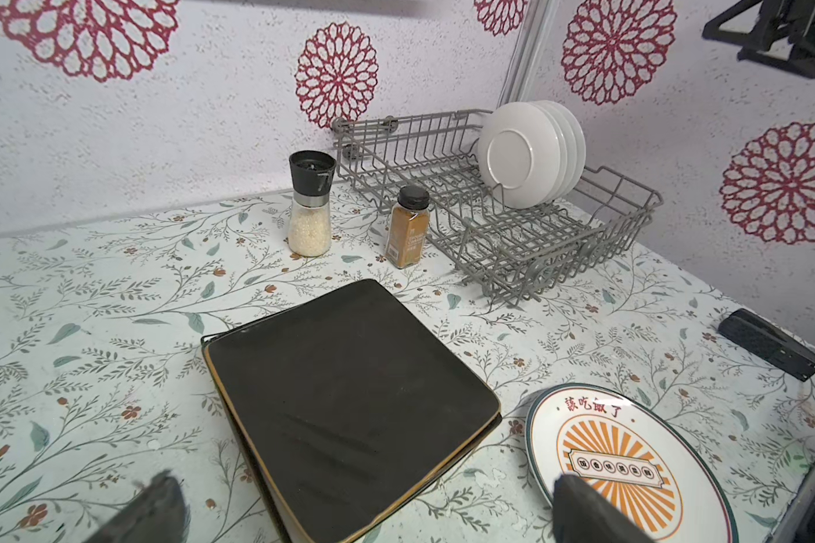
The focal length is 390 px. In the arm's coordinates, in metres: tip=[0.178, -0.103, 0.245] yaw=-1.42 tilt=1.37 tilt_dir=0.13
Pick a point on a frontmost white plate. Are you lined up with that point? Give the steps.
Frontmost white plate: pixel (593, 436)
Where the gripper would land if it went straight down: below the picture
Error right in the picture ~ 0.260 m
Error up in the picture ~ 0.172 m
Picture right, in the arm's axes = (cos(yaw), sin(yaw)) = (cos(-1.42), sin(-1.42)) = (0.150, -0.989)
Picture up, in the arm's axes = (-sin(yaw), cos(yaw)) = (0.989, 0.150)
Move = error right * picture right + error up * picture up = 0.260 * (0.150, -0.989) + 0.172 * (0.989, 0.150) = (0.209, -0.231) m
New position = tip + move = (0.178, -0.103) + (0.209, -0.231) = (0.387, -0.334) m
Distance to move = sqrt(0.209**2 + (-0.231)**2) = 0.312 m
Lined up (within 0.02 m)? 0.312 >= 0.02, so no
